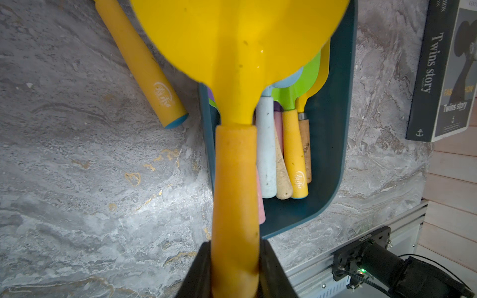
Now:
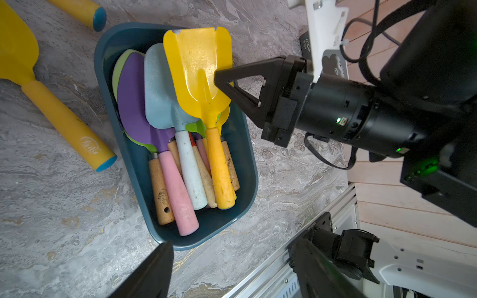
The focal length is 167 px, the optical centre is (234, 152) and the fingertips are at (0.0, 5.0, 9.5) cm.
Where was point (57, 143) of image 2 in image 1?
[127, 84]
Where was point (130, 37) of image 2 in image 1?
out of view
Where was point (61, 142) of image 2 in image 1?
[131, 84]
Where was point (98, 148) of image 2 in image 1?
[171, 100]
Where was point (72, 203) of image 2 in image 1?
[135, 157]
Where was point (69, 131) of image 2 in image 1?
[142, 72]
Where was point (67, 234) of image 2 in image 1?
[128, 189]
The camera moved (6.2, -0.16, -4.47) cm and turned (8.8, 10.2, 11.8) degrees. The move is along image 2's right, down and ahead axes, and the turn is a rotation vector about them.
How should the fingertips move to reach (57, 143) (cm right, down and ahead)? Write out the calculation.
Match in image 1: (127, 84)
Lens distortion: small
Corrected for the turn = (127, 84) rotated by (-8.8, -10.2, -11.8) degrees = (74, 133)
Parallax in x = 74 - 57 = 17 px
Pixels from centre = 74 - 234 = -160 px
Depth = (focal length × move right - pixels from centre × move ahead) / parallax = (167 × 6.2 - (-160) × (-4.47)) / 17 = (1035.4 - 715.2) / 17 = 320.2 / 17 = 18.8 cm
Right of the camera = (x - centre x) × depth / focal length = (57 - 234) × 18.8 / 167 = -19.9 cm
Down from the camera = (y - centre y) × depth / focal length = (143 - 152) × 18.8 / 167 = -1.0 cm
From the fingertips = (right, down, depth) - fingertips = (-19.9, -1.0, 18.8) - (0.0, 5.0, 9.5) = (-19.9, -6.0, 9.3) cm
Is that point where the fingertips would close? no
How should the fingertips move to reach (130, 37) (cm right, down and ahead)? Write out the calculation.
Match in image 1: out of view, so can't triangulate
Estimated depth ≈ 17.7 cm
Right of the camera ≈ -11.0 cm
Down from the camera ≈ -11.4 cm
From the fingertips = (right, down, depth) - fingertips = (-11.0, -11.4, 17.7) - (0.0, 5.0, 9.5) = (-11.0, -16.4, 8.2) cm
Is that point where the fingertips would close? no
